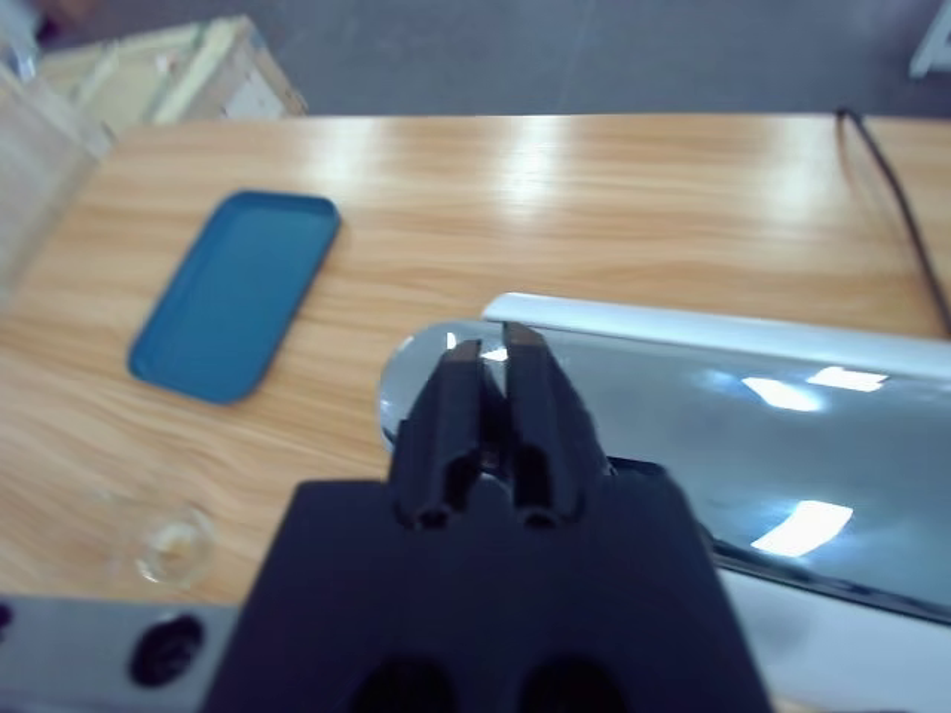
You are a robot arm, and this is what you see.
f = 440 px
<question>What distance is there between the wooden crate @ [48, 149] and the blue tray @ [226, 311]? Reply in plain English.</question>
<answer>roughly 0.644m</answer>
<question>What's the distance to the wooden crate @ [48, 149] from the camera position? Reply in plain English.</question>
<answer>That's 0.734m.</answer>
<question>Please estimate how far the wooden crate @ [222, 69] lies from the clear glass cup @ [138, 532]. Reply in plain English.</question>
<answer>Estimated: 1.063m.</answer>
